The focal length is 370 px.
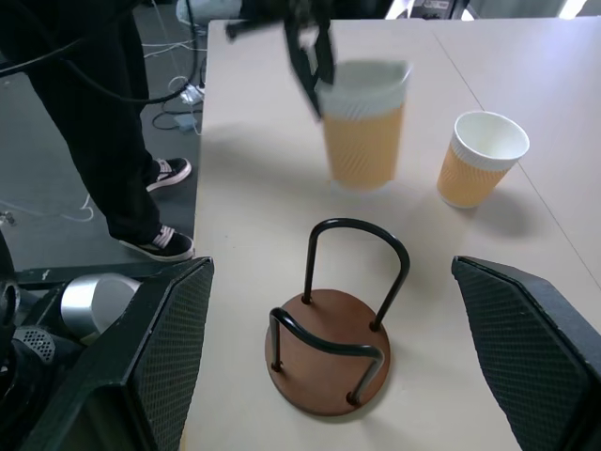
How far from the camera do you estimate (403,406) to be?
29.0 centimetres

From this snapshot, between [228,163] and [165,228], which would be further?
[165,228]

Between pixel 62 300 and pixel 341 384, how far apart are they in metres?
0.342

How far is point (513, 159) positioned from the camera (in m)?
0.343

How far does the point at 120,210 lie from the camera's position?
106.3cm

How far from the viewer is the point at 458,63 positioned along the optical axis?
60.1 cm

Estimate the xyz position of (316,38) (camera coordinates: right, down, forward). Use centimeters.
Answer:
(1.6, -13.2, 26.1)

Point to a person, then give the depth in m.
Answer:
[114,141], 0.891 m

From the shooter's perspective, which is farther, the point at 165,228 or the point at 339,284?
the point at 165,228

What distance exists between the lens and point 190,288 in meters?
0.084

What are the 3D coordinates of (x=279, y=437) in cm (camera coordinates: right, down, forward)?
(-1.1, 16.0, 27.8)

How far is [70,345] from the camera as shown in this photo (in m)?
0.413

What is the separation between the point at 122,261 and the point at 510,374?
4.205ft

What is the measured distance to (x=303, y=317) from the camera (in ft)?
1.074

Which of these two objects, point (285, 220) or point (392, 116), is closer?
point (392, 116)

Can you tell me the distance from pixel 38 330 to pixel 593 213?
61.8cm

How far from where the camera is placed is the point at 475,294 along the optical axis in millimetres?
92

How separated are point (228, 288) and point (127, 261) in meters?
0.982
